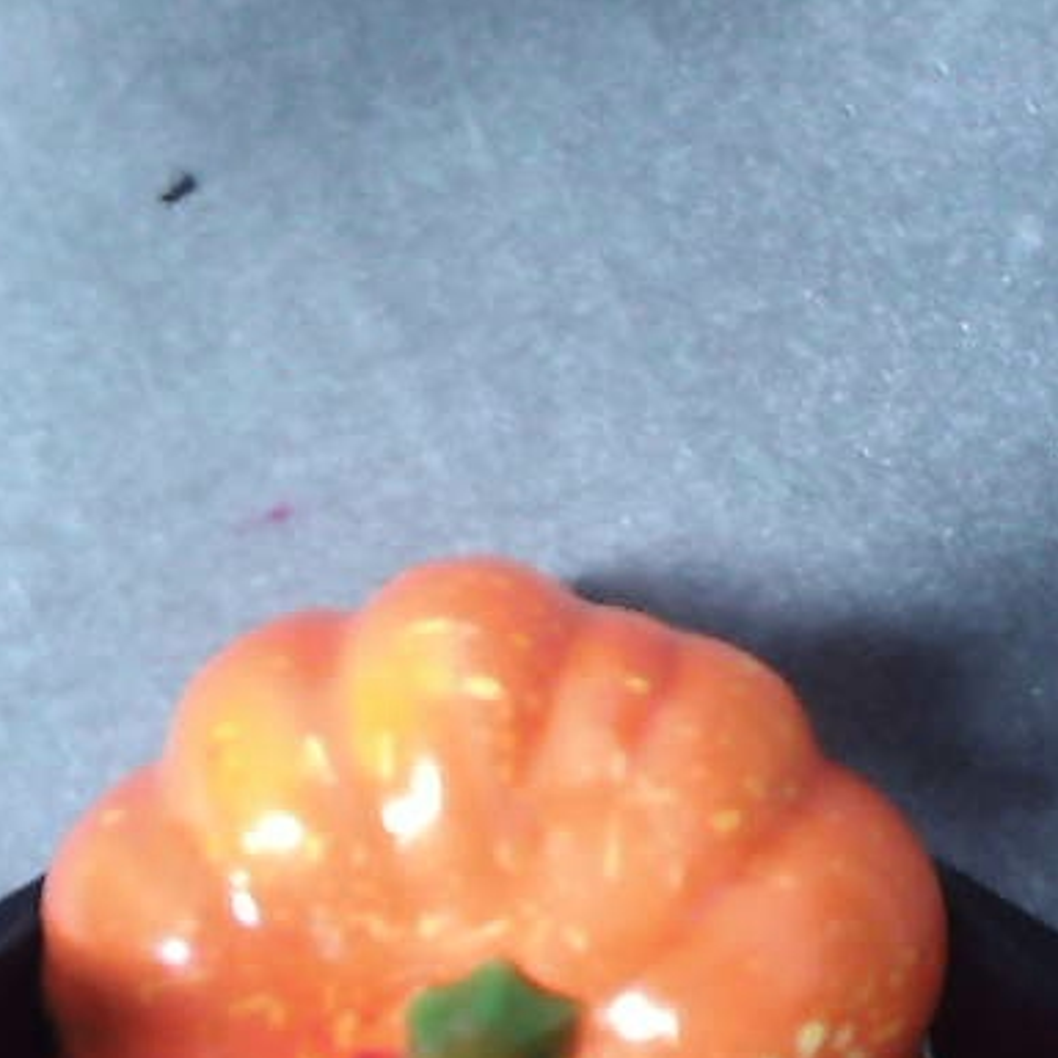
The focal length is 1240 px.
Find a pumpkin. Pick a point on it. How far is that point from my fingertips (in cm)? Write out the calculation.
Where the fingertips would meet: at (503, 906), depth ~ 12.3 cm
Pumpkin: at (500, 750), depth ~ 9.6 cm
Ahead = object depth - fingertip depth = 9.6 - 12.3 = -2.7 cm
Right of the fingertips ~ 0.0 cm
Down from the fingertips ~ -1.9 cm
Distance = sqrt(ahead**2 + right**2 + down**2) = sqrt((-2.7)**2 + 0.0**2 + (-1.9)**2) = 3.3 cm
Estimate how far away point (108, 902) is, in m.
0.098
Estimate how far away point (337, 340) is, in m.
0.152
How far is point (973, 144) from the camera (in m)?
0.151
